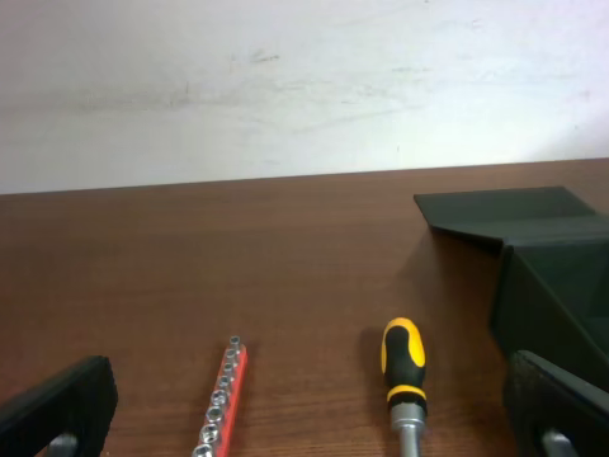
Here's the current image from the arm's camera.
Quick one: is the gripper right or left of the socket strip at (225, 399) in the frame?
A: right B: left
A
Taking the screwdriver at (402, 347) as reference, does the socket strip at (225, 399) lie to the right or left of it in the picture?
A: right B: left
B
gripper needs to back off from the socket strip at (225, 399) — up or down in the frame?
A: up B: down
A
